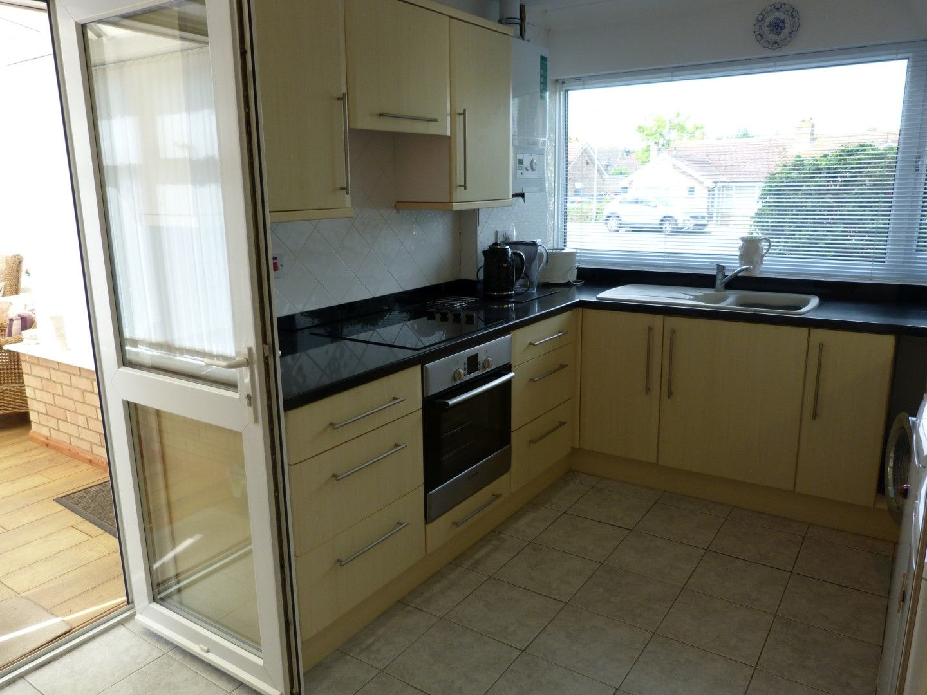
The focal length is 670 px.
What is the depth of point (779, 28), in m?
3.084
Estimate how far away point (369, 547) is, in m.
2.144
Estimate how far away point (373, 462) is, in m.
2.090
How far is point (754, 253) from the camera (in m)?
3.357
